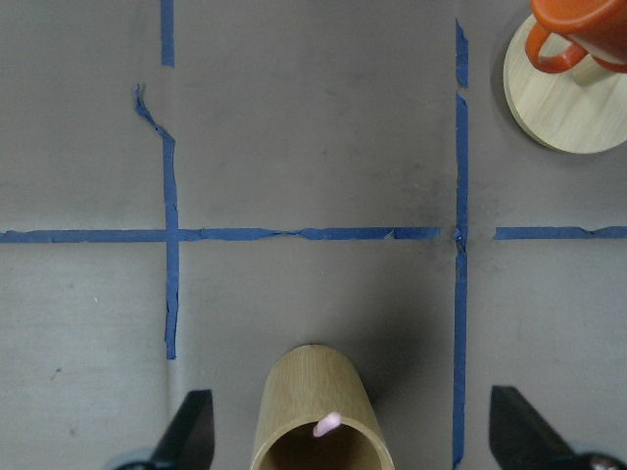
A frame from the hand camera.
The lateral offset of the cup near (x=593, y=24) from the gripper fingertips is 0.125 m to the right.
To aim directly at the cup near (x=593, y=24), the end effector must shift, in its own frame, up.
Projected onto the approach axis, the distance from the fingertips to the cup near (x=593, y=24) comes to 0.077 m.
